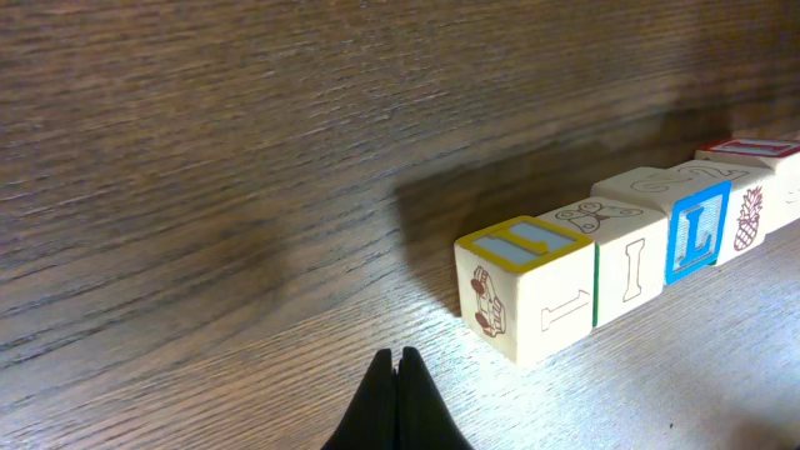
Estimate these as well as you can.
Any idea how wide the numbered cube seen at (526,258) is, in mm? 39 mm
Give the depth of the numbered cube seen at (526,258) relative to the camera. Report lengths in mm. 111 mm
